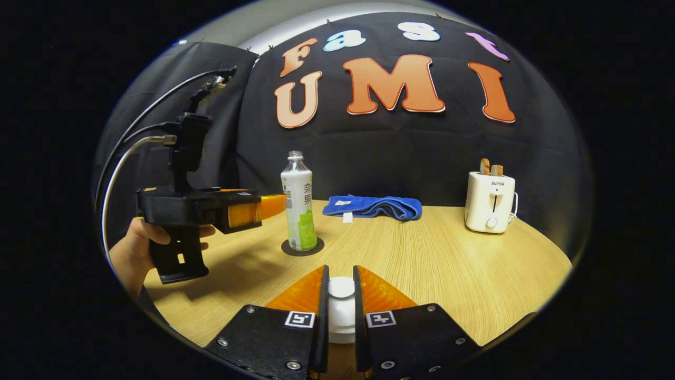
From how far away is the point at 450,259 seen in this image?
0.229m

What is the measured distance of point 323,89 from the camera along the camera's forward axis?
585mm

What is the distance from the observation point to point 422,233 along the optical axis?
0.362 m

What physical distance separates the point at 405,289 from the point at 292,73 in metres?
1.032

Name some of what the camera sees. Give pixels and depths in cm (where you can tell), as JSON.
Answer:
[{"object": "folded blue towel", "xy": [372, 206], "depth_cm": 51.8}, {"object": "white teacup lid", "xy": [341, 295], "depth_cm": 10.4}, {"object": "white toaster", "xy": [490, 203]}, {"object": "bottle", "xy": [298, 208], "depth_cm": 28.4}]

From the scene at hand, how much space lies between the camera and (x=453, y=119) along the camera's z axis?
1.324 ft

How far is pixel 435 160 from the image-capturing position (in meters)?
0.486

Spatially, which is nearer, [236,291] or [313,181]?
[236,291]

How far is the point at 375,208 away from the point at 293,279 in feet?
1.175

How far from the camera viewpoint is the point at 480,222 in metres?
0.286

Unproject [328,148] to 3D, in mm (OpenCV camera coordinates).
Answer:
(-42, -209, 650)

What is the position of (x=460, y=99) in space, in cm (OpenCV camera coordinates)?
(40.4, -35.6, 36.1)

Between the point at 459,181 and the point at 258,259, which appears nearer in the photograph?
the point at 258,259

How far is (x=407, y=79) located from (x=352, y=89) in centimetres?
22.3

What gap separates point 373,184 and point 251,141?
2.405 feet

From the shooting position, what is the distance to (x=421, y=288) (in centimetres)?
17.7

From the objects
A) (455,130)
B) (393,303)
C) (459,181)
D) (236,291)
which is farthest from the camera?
(459,181)

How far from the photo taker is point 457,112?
1.268ft
